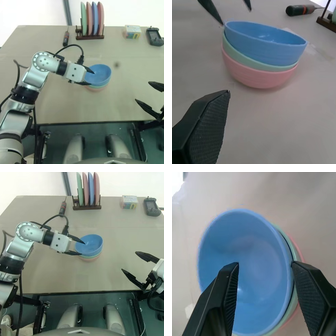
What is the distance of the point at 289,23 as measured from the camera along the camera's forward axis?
1.815ft

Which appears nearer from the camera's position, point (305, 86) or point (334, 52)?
point (305, 86)

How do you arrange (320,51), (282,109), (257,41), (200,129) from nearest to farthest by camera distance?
(200,129) → (257,41) → (282,109) → (320,51)

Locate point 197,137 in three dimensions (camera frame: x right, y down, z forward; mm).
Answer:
(-20, 20, 65)

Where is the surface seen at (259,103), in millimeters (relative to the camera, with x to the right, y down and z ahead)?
(9, 33, 280)

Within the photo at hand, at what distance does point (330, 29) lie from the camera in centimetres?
59.1

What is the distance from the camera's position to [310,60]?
403mm

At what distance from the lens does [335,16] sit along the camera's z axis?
1.871ft

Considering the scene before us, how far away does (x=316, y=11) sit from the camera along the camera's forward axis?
710 mm

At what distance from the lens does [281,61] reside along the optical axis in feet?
0.810

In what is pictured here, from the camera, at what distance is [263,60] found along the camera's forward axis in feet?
0.796

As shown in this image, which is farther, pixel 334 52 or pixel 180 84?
pixel 334 52

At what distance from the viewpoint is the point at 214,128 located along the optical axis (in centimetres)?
8.1

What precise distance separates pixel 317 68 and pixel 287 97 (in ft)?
0.435

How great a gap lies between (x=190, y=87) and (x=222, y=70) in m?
0.064

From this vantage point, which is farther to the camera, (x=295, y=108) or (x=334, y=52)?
(x=334, y=52)

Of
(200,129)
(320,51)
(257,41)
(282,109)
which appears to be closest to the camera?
(200,129)

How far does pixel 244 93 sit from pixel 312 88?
134 millimetres

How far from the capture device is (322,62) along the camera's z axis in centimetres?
40.8

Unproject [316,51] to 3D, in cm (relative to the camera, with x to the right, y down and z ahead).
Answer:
(16.6, -8.2, 44.7)

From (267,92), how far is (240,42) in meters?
0.102

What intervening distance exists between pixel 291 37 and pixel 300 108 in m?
0.130

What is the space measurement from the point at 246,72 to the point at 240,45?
0.041 m
